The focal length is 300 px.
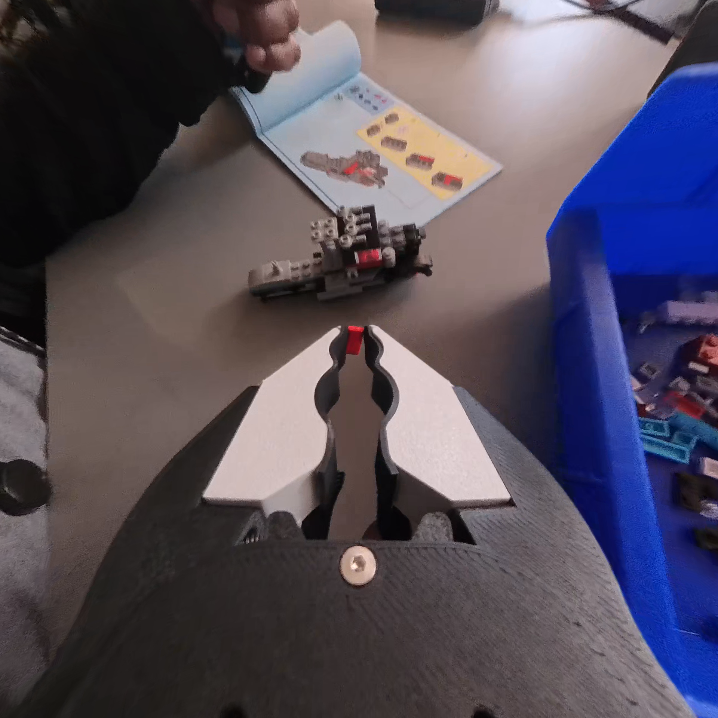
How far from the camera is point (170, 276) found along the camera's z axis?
249 mm

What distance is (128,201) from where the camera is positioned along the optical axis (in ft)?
0.94

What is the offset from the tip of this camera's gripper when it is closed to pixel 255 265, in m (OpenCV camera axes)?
(-0.081, -0.060, 0.087)

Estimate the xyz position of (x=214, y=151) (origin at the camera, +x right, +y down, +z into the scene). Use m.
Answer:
(-0.145, -0.208, 0.302)

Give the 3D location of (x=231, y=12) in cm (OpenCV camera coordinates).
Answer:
(-8.3, -22.6, 19.7)

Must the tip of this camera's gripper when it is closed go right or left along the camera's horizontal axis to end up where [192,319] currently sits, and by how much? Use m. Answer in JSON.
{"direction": "left", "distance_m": 0.126}

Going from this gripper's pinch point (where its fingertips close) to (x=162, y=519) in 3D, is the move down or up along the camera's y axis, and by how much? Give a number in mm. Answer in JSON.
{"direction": "down", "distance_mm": 47}

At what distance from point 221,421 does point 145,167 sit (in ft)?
1.02

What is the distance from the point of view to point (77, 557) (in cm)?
17.8

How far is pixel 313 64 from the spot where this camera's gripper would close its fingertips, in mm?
292

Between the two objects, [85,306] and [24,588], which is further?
[85,306]

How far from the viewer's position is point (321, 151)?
276 millimetres

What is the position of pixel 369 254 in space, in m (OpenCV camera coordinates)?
(0.006, -0.065, 0.187)

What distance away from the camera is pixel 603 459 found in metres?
0.12

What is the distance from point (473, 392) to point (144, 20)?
12.95 inches

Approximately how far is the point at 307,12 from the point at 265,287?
0.41m

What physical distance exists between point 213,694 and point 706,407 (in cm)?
22.7

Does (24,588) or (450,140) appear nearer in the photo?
(24,588)

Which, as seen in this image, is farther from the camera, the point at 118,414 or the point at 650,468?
the point at 118,414

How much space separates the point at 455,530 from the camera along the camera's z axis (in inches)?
2.44

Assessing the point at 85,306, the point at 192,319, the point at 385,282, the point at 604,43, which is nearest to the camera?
the point at 385,282

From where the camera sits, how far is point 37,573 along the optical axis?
0.17 m

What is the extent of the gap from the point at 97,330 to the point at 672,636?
355mm

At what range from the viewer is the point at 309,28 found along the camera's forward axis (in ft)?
1.18

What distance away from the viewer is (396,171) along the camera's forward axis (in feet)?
0.83

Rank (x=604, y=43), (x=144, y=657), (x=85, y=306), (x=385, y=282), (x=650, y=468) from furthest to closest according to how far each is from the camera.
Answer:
1. (x=604, y=43)
2. (x=85, y=306)
3. (x=385, y=282)
4. (x=650, y=468)
5. (x=144, y=657)

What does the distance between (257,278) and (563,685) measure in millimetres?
221
